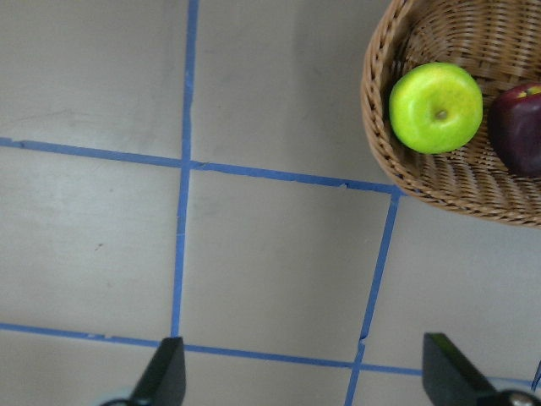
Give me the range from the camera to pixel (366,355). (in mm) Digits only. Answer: 504
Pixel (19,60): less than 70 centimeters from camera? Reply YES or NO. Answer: YES
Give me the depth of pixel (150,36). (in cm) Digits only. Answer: 39.2
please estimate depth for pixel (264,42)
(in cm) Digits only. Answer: 39.3
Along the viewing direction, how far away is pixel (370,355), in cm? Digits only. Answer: 50.4
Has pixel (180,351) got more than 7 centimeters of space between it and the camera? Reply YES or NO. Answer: YES
